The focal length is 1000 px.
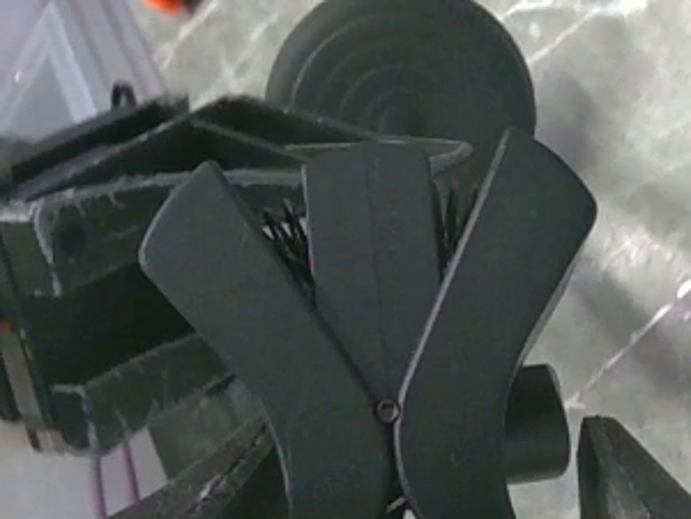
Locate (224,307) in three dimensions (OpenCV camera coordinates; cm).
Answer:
(-1.4, 0.6, 12.1)

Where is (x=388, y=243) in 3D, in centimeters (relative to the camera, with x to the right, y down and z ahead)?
(0.5, -0.2, 12.1)

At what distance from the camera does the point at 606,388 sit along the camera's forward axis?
15.71 inches

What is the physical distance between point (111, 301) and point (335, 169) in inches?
6.05

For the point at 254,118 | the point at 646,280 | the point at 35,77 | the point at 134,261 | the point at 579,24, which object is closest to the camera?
the point at 134,261

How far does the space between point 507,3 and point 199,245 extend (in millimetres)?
378

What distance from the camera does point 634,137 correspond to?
40.6 cm

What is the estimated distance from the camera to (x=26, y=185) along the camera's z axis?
255mm

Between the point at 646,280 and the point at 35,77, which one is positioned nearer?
the point at 646,280

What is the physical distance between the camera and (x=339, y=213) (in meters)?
0.122

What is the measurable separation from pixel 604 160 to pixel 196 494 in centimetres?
33.8

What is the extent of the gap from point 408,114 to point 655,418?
152 millimetres

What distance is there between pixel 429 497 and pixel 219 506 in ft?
0.081

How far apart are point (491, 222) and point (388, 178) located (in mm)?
14

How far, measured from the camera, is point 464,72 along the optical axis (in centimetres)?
37.5

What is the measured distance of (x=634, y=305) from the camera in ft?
1.294

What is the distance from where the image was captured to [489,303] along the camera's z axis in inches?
4.64

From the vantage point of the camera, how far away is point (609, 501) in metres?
0.107

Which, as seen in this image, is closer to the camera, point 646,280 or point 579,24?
point 646,280

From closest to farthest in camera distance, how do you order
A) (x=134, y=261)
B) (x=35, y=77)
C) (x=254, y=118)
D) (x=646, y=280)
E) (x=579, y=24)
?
(x=134, y=261)
(x=254, y=118)
(x=646, y=280)
(x=579, y=24)
(x=35, y=77)

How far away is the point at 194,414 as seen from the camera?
1.973 ft

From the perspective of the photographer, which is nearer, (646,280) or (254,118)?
(254,118)

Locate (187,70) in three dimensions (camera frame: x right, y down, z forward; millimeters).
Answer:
(-99, -121, 669)
